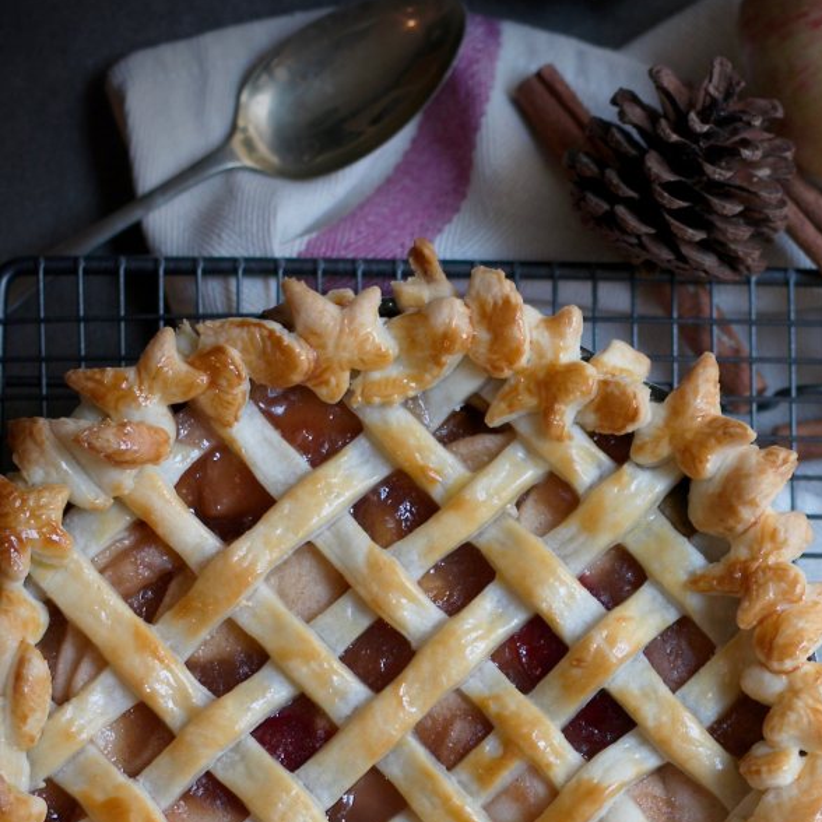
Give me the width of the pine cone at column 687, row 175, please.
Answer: 59 millimetres
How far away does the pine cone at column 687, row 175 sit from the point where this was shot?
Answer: 603 millimetres
